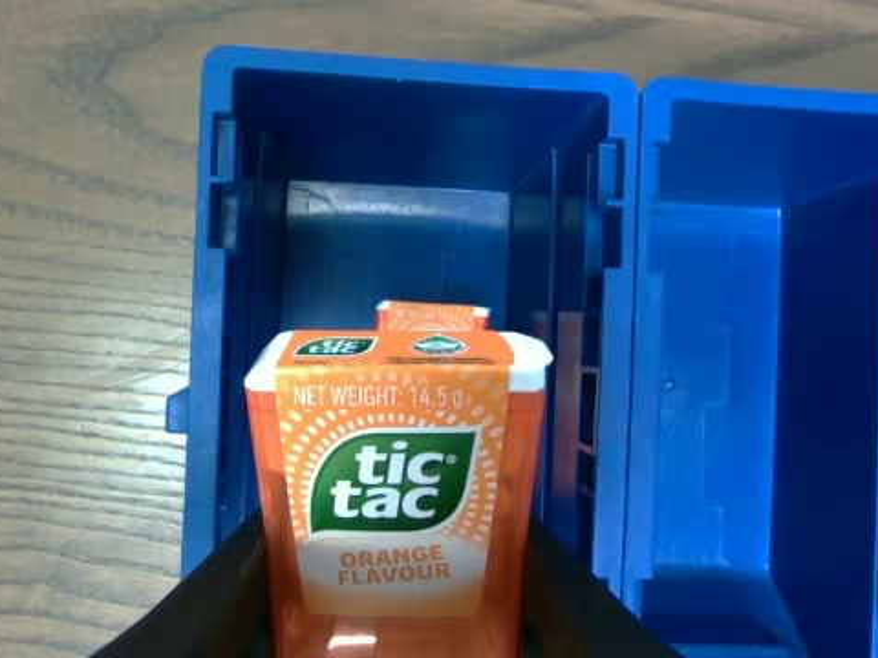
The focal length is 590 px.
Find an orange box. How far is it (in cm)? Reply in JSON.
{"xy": [399, 412], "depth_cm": 7.4}
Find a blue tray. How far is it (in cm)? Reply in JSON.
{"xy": [739, 280], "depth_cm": 21.6}
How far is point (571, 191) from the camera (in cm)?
15.6
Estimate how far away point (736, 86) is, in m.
0.137
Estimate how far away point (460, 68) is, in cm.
13.5
